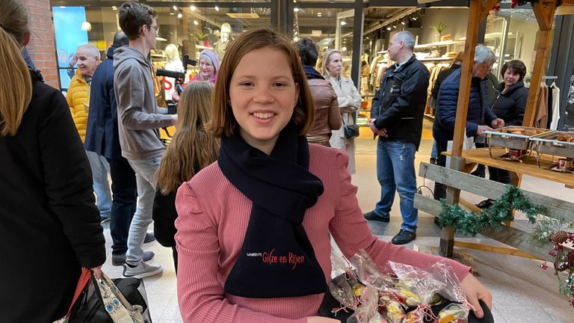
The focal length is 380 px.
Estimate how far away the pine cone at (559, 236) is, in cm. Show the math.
Endpoints: (549, 237), (568, 237)
Physical span ≈ 10.3 cm
Span in pixels = 568 - 549 = 19 px
Distance from the camera = focal length * physical span / span in pixels = 380 * 10.3 / 19 = 206.0 cm
